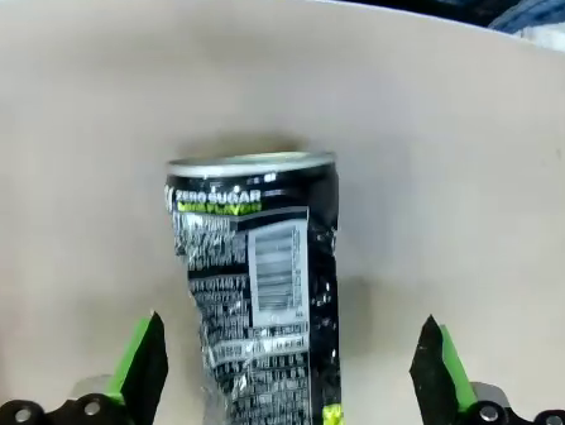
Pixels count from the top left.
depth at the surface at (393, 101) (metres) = 0.163
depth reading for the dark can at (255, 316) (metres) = 0.123
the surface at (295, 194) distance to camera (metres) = 0.113
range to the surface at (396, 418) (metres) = 0.187
